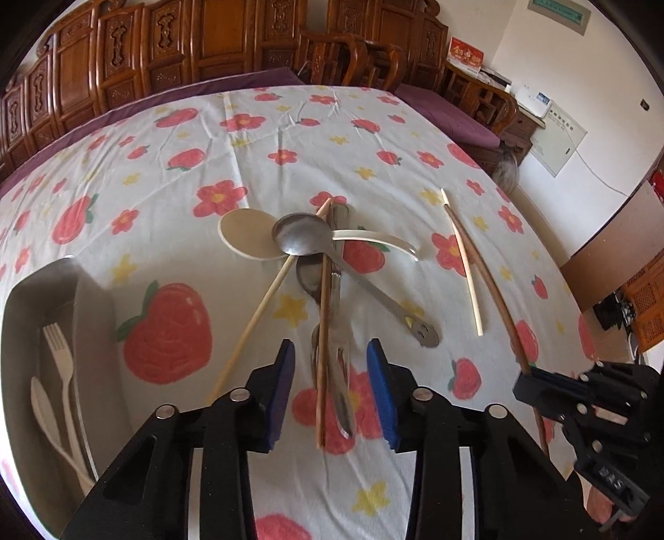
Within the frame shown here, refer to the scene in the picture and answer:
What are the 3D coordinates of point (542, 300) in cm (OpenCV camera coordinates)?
(26.4, 2.2, 23.9)

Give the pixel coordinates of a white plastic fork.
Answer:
[62, 374]

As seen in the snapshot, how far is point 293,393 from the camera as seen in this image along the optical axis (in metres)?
0.153

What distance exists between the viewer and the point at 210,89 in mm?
622

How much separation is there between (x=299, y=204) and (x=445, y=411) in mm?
215

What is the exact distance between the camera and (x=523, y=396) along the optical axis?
11.0cm

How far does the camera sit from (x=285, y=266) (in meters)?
0.185

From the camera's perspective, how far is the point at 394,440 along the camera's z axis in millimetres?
68

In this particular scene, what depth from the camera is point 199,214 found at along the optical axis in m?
0.211

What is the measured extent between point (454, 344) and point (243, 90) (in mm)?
557

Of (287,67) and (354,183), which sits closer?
(354,183)

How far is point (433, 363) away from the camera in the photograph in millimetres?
179

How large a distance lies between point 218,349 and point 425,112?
35.99 inches

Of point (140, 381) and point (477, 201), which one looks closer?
point (140, 381)

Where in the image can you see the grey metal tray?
(25,291)

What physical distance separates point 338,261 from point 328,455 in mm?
138

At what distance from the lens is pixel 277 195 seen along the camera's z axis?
0.238m

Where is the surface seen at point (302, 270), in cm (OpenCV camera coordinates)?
(-2.2, -1.0, 19.4)

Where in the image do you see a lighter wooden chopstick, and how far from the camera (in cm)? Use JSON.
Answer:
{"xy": [323, 332], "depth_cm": 16.3}

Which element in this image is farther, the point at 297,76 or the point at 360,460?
the point at 297,76

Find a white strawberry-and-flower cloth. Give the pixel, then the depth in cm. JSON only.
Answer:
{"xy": [291, 137], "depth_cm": 30.0}

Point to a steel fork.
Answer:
(342, 395)
